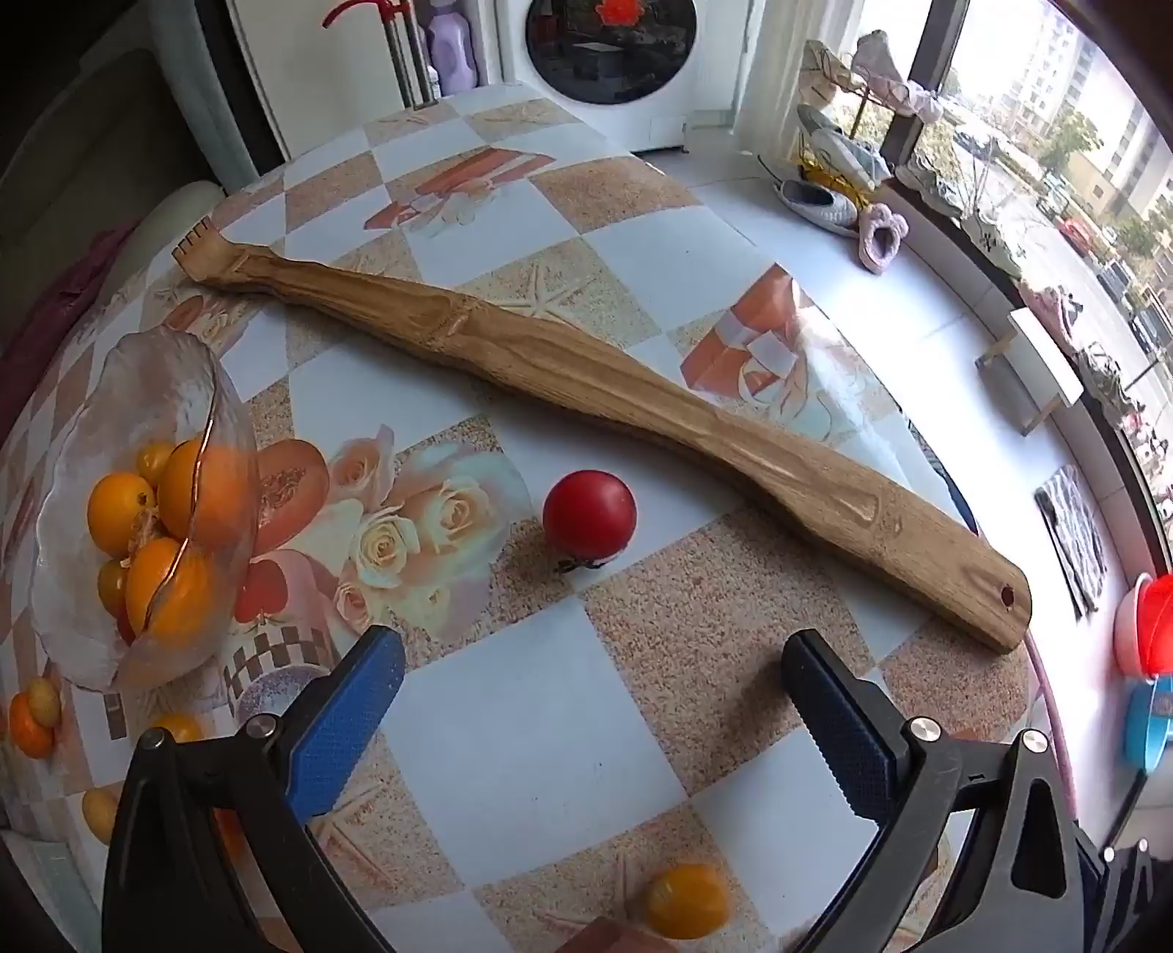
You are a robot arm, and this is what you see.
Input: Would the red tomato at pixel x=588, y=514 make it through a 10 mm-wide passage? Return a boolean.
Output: false
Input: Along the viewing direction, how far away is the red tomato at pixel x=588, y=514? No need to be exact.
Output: 11 cm
